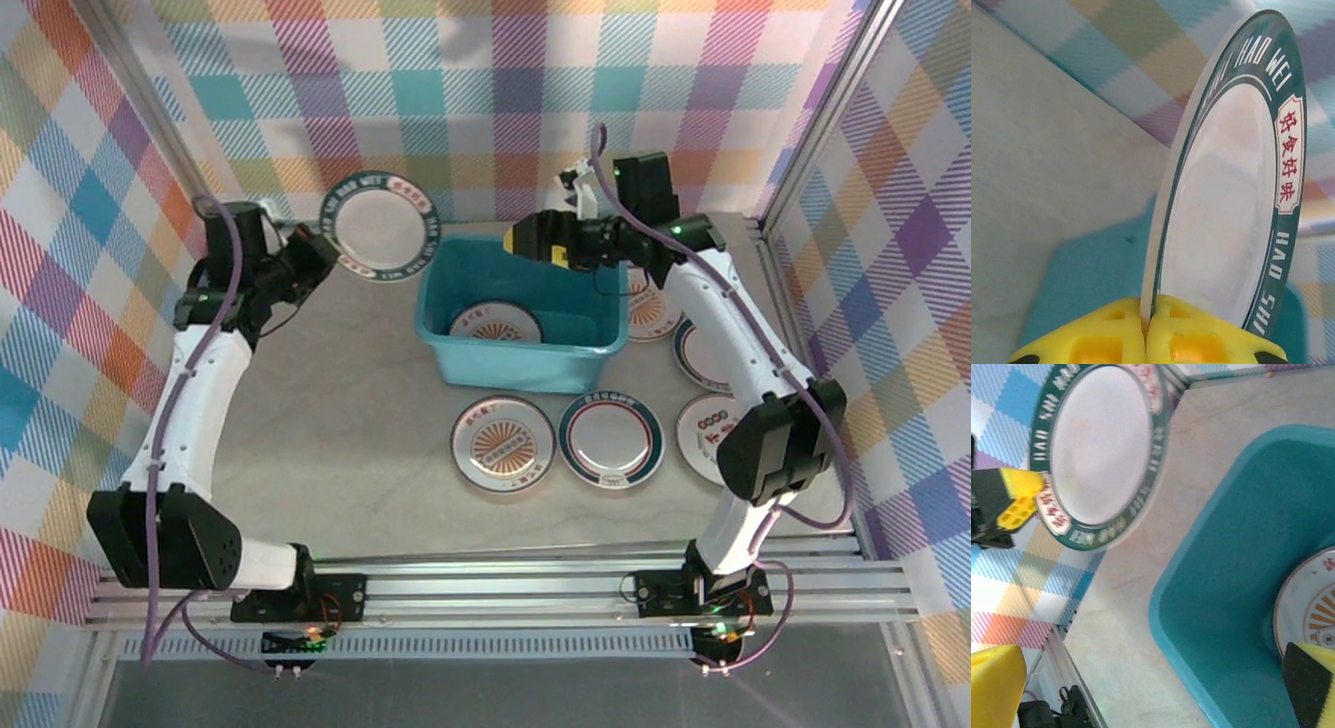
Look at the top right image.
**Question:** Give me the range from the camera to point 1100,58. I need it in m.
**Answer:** 0.487

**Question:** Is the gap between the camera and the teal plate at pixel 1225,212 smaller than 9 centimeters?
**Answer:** no

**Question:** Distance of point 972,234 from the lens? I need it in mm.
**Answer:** 343

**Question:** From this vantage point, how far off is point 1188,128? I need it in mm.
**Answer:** 85

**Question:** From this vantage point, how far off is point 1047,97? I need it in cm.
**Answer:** 45.7

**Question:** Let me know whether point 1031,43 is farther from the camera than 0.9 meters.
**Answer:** no

